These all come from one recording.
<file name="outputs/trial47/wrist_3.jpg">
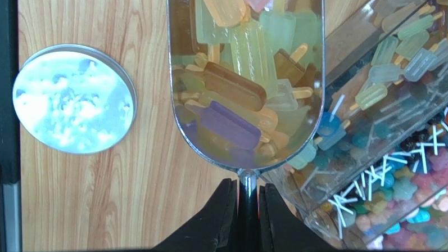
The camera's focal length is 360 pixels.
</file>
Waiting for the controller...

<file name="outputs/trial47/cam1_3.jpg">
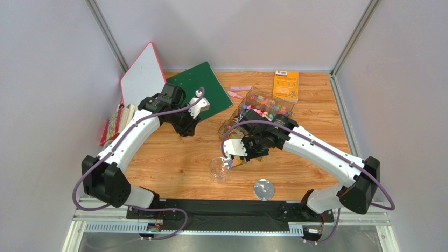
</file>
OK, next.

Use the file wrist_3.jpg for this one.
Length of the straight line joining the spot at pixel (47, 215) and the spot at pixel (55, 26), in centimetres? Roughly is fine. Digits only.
18
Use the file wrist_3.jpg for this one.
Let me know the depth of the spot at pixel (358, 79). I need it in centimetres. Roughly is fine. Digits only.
30
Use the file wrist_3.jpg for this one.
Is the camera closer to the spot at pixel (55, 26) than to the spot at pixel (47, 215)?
Yes
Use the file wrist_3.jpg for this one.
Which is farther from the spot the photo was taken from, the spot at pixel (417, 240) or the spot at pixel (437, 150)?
spot at pixel (417, 240)
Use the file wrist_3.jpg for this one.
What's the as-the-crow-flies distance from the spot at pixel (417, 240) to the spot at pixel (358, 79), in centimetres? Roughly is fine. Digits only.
22
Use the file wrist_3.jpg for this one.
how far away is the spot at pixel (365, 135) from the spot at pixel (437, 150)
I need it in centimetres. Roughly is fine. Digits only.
8
